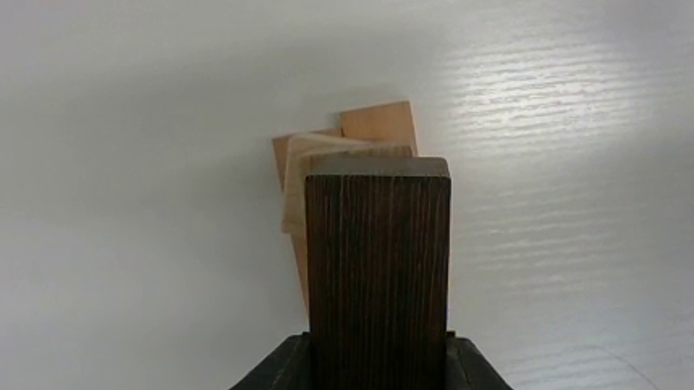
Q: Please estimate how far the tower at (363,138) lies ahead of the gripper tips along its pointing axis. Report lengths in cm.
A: 9
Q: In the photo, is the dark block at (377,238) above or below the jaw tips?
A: above
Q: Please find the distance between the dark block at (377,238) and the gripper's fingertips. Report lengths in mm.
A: 30
